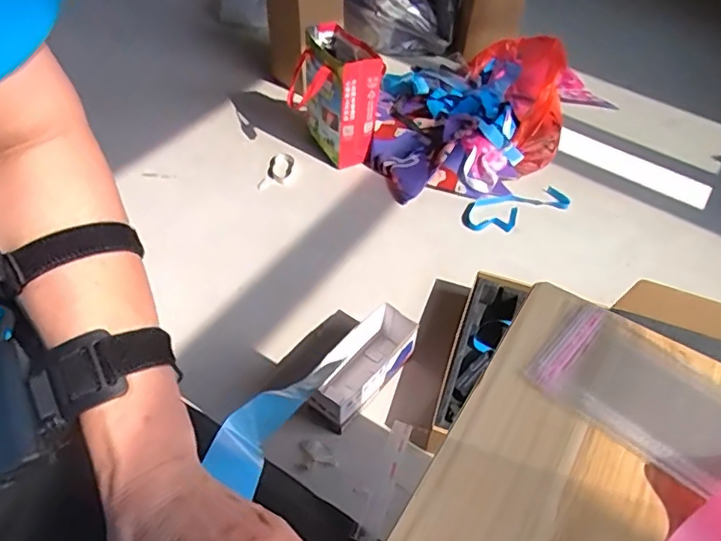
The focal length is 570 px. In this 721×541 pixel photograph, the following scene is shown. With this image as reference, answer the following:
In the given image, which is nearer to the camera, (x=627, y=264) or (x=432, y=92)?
(x=627, y=264)

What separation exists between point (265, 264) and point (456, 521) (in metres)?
0.99

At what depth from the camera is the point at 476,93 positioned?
145.9 cm

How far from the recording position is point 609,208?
4.433 feet

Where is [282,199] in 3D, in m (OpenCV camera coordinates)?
(-0.183, -0.169, 1.362)

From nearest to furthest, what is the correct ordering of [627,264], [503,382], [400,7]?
[503,382] < [627,264] < [400,7]

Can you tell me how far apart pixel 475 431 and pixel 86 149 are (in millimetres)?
313

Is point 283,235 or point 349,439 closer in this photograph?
point 349,439

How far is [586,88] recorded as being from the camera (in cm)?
169.4

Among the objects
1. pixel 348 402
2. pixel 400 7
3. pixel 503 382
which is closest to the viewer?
pixel 503 382

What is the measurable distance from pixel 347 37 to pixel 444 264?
1.907 ft

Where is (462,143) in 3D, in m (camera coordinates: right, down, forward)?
(0.254, -0.313, 1.398)

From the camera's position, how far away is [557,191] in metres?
1.37

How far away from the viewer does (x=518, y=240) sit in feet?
4.19

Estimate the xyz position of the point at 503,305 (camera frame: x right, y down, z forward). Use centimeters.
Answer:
(27.8, 6.9, 109.5)

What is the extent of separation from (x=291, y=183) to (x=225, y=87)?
0.52m

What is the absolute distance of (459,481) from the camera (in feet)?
1.29

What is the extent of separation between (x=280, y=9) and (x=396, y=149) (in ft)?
1.62

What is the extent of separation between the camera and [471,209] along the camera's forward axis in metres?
1.33

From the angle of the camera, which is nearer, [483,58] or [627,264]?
[627,264]

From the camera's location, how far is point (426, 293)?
1177mm

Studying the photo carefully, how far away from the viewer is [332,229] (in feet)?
4.25

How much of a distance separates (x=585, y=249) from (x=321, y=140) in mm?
689
